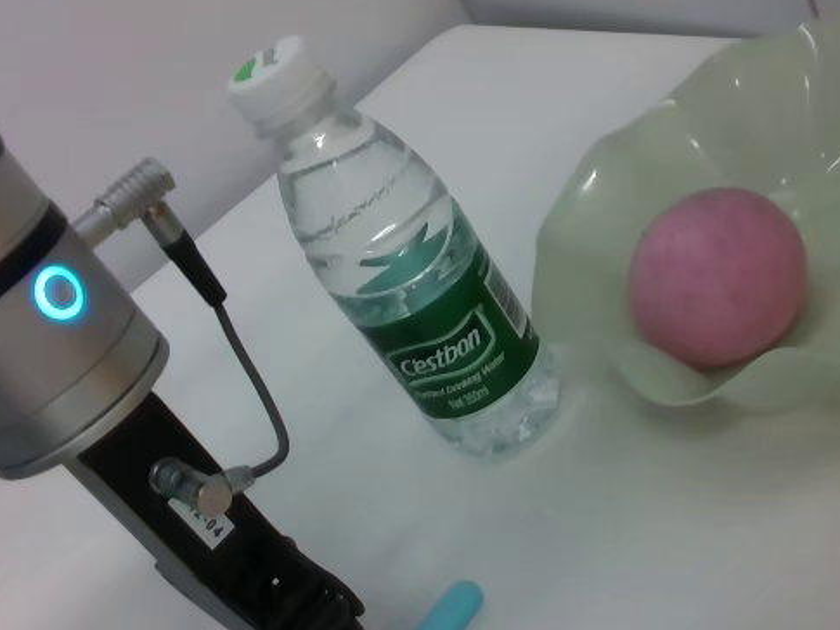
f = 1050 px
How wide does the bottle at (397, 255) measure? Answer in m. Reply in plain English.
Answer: Somewhere near 0.057 meters.
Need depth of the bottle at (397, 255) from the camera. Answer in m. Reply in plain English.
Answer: It's 0.371 meters away.
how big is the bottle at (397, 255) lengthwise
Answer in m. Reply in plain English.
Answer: I'd guess 0.178 meters.
